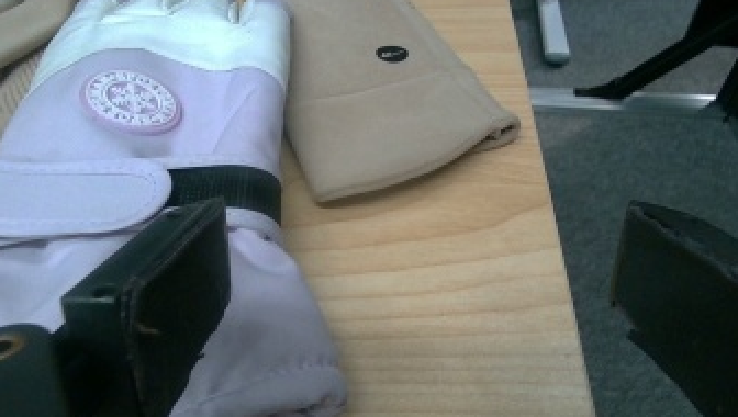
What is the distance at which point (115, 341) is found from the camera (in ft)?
0.20

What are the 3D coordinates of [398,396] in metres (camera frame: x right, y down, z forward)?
(0.008, 0.048, 0.122)

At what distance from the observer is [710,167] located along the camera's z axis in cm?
103.4

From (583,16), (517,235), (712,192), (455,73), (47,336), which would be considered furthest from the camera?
(583,16)

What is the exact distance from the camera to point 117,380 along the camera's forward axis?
63 millimetres

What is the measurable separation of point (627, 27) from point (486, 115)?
1582mm

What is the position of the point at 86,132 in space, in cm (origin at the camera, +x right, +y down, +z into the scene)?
(-8.6, -2.3, 14.5)

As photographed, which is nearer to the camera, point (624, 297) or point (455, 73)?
point (624, 297)

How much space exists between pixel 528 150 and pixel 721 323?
0.413ft

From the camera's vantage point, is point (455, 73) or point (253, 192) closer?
point (253, 192)

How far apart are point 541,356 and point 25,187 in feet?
0.47

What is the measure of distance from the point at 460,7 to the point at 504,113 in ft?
0.40

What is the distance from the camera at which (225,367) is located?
0.307 feet

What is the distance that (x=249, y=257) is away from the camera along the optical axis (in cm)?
11.7

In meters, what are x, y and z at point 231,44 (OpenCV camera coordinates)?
(-0.054, -0.064, 0.187)

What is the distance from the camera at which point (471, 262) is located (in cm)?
15.0

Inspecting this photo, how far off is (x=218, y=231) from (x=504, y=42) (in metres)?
0.21

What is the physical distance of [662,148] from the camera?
1.08 m

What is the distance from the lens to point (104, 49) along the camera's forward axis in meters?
0.17

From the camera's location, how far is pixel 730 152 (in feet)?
3.48

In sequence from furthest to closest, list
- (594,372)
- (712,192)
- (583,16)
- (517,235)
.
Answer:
(583,16) > (712,192) > (594,372) > (517,235)

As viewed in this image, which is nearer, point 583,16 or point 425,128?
point 425,128

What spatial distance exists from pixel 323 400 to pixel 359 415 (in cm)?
1.3
